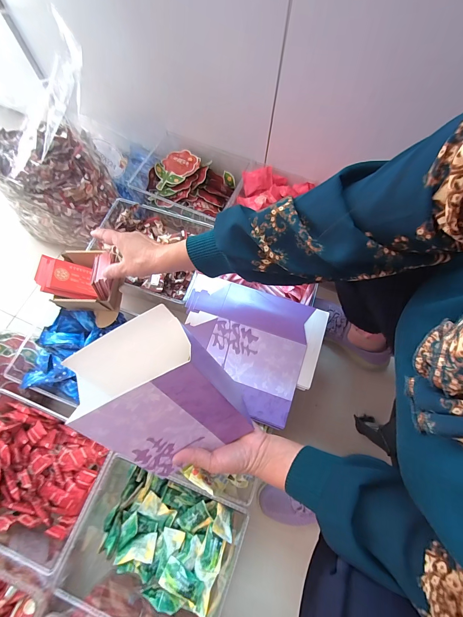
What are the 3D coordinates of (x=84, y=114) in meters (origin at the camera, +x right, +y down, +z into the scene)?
(-0.411, -0.544, 0.774)

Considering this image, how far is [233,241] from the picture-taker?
330mm

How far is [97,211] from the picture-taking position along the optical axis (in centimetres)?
62.3

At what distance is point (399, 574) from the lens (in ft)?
0.793

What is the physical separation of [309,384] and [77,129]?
753mm

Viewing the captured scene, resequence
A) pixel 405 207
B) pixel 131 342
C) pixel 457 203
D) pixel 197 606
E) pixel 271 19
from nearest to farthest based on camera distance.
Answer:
pixel 457 203
pixel 405 207
pixel 131 342
pixel 197 606
pixel 271 19

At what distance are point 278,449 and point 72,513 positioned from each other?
437 mm

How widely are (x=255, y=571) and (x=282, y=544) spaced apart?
7.3cm

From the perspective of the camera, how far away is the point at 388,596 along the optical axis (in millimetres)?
241

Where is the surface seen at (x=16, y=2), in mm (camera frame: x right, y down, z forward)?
(-446, -637, 572)

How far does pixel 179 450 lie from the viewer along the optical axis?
359mm

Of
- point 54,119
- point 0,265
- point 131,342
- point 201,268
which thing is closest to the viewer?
point 131,342

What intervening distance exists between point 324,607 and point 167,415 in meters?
0.223

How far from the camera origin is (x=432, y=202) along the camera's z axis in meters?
0.194

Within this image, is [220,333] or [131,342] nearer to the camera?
[131,342]

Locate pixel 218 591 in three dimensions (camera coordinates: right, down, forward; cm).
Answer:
(-2.1, 47.0, 45.7)

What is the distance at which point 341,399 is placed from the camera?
0.658m

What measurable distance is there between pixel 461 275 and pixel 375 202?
0.092 meters

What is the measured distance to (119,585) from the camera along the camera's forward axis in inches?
19.28

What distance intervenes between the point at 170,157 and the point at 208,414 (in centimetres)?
68.4

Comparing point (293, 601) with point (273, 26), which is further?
point (273, 26)

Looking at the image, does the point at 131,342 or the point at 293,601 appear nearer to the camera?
the point at 131,342

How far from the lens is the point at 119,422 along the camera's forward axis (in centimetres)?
30.3
